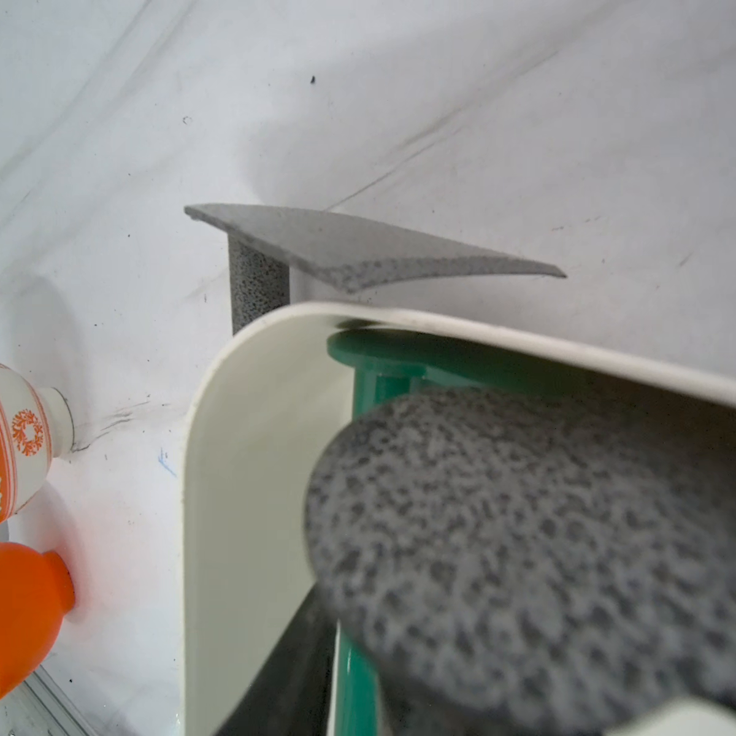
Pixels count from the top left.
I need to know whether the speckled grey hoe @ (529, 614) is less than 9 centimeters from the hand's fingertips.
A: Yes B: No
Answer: A
